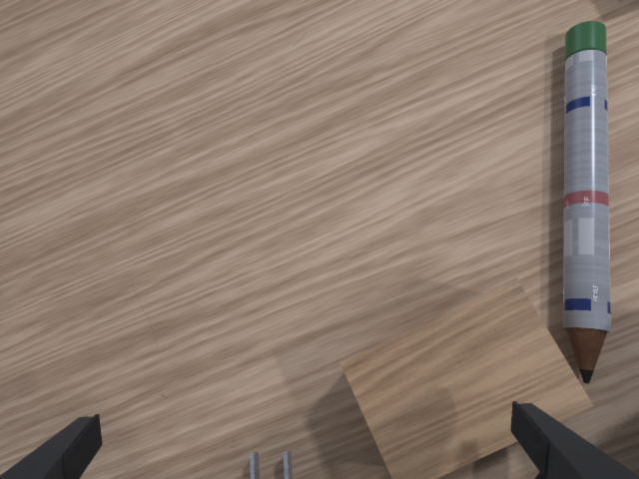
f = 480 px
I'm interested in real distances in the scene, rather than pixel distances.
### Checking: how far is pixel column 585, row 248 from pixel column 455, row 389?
approx. 8 centimeters

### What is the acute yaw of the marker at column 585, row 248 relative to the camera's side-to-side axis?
approx. 83 degrees

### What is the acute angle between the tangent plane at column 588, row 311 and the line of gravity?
approx. 77 degrees

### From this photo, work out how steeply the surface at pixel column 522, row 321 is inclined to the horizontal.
approx. 0 degrees

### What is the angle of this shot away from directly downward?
approx. 18 degrees

